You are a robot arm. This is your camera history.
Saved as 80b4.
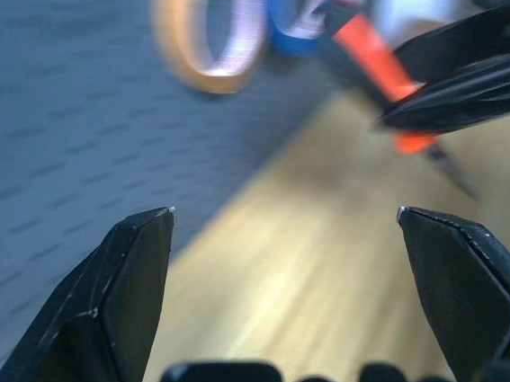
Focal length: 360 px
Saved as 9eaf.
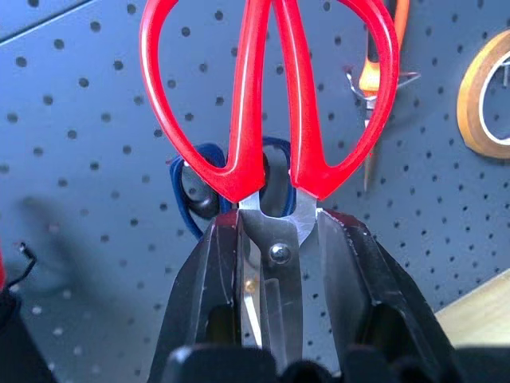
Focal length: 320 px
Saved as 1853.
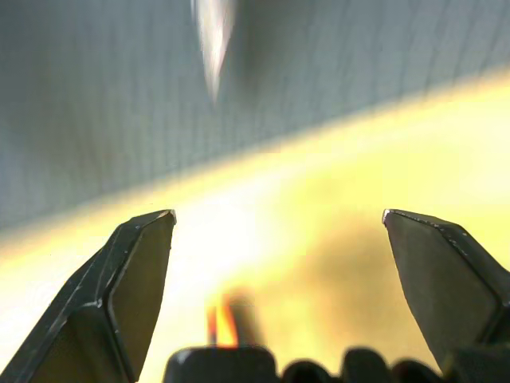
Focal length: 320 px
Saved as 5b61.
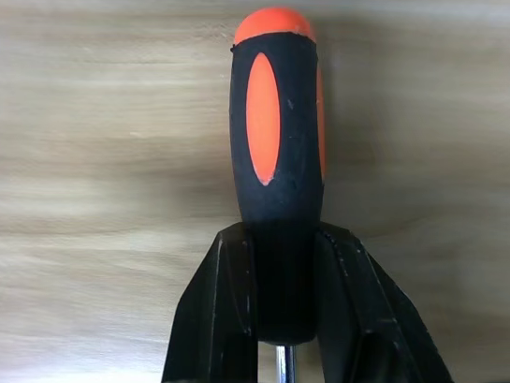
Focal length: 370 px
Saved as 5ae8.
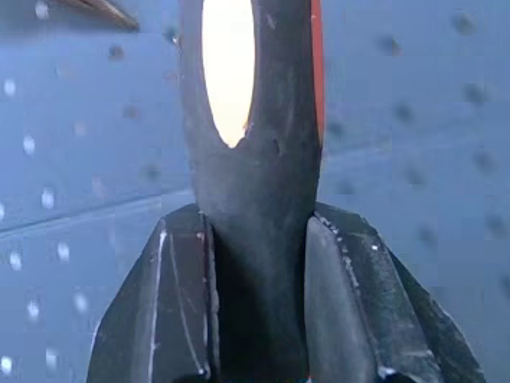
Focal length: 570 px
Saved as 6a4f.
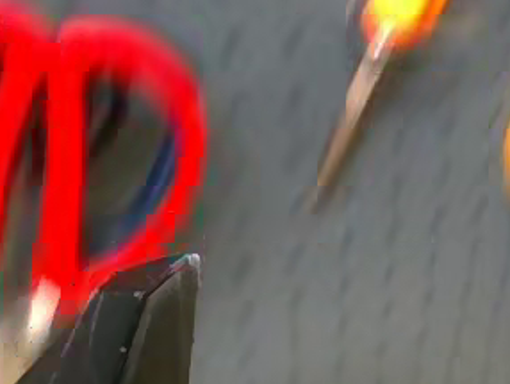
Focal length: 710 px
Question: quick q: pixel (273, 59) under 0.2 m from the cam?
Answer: nope

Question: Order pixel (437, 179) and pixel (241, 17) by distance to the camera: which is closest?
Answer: pixel (241, 17)

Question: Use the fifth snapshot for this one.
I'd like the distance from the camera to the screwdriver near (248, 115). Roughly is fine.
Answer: 0.08 m

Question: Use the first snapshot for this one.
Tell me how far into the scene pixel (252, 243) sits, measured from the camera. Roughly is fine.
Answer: 0.35 m

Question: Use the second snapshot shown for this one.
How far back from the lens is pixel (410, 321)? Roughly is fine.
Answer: 0.06 m

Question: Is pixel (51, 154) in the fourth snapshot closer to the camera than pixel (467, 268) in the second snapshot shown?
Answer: yep

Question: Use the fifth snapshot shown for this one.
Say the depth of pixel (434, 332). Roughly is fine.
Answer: 0.07 m

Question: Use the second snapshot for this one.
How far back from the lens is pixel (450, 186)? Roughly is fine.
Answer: 0.29 m

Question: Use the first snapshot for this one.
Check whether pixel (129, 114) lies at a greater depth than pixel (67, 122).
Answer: yep

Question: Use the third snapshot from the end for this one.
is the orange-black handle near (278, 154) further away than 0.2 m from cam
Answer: nope

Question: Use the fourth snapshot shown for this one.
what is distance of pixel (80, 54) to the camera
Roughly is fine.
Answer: 0.12 m

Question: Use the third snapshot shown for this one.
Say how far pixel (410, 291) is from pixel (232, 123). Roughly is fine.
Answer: 0.21 m

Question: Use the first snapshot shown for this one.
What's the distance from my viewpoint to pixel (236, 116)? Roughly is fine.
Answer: 0.32 m

